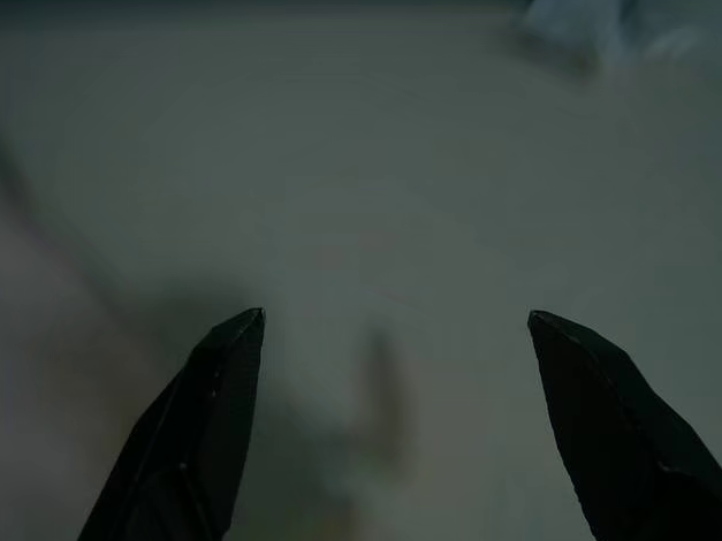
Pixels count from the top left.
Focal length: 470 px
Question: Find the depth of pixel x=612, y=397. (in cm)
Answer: 7.4 centimetres.

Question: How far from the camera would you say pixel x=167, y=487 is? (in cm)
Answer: 6.4 centimetres.

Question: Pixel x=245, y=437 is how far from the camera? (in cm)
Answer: I'd estimate 9.0 centimetres.

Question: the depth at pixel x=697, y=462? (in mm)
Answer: I'd say 63 millimetres.

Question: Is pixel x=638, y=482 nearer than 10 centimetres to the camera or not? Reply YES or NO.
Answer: YES

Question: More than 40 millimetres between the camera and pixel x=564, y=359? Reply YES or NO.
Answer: YES

